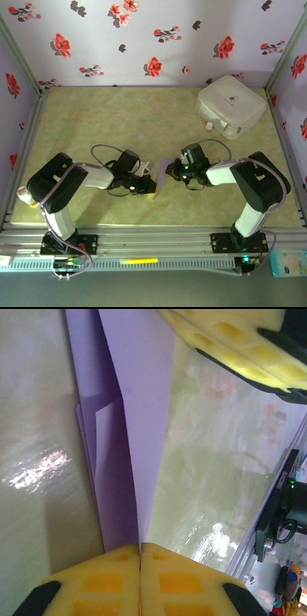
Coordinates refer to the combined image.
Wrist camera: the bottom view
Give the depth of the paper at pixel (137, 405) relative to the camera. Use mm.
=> 80 mm
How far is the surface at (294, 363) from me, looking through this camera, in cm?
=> 7.0 cm
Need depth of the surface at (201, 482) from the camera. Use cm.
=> 14.2 cm
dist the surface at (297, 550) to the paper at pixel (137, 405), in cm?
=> 79.0 cm
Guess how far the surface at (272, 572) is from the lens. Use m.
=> 0.576 m
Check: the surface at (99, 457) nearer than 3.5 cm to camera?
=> no
